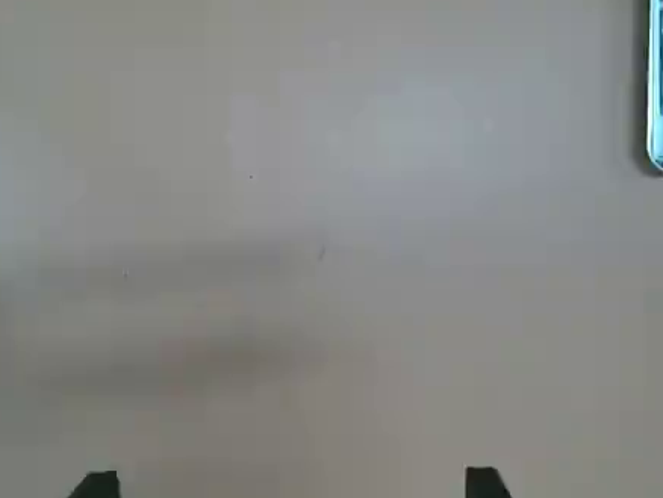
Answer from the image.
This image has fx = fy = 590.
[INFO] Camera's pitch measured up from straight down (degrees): 6
